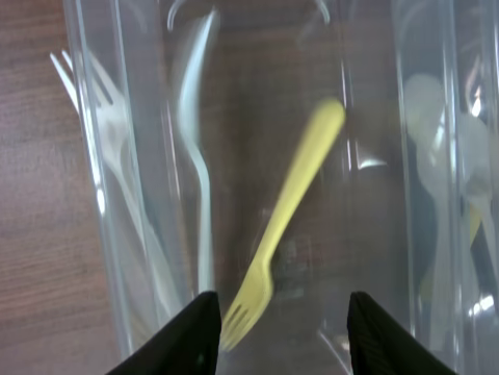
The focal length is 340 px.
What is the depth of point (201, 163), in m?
0.214
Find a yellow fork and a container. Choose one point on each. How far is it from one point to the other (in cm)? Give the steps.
Yellow fork: pixel (253, 297), depth: about 22.5 cm
Container: pixel (207, 74), depth: about 21.0 cm
Gap across the image: about 14.6 cm
Depth gap = 22.5 - 21.0 = 1.5 cm
Distance = sqrt(gap across the image^2 + depth gap^2) = sqrt(14.6^2 + 1.5^2) = 14.7 cm
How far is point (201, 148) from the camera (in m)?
0.213
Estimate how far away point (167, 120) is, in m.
0.209
